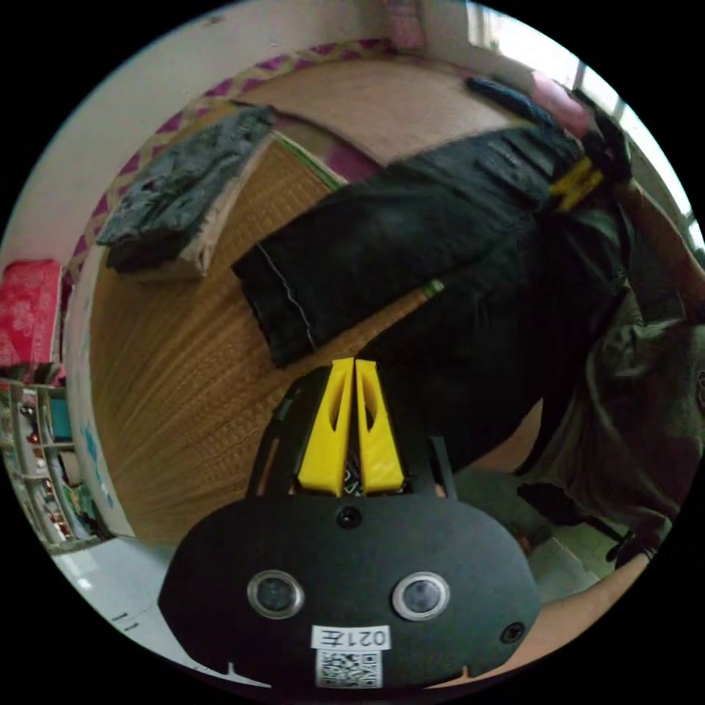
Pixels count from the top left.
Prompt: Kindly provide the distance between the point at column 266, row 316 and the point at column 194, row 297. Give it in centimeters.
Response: 16.4

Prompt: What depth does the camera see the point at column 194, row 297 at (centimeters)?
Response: 26.0

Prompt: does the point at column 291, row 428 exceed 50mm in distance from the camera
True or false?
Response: true

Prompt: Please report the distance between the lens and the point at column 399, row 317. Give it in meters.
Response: 0.215

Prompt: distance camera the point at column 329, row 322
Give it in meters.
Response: 0.210

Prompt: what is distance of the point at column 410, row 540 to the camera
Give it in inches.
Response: 1.6

